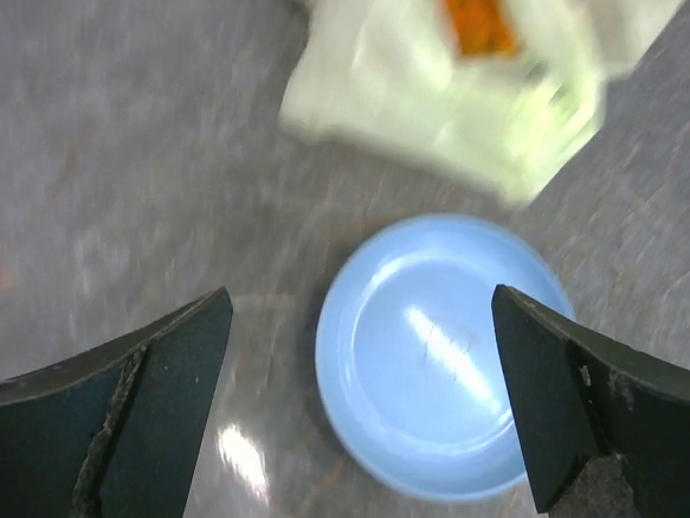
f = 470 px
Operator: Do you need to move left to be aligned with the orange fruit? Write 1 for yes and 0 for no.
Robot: 0
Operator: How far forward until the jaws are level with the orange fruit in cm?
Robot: 10.7 centimeters
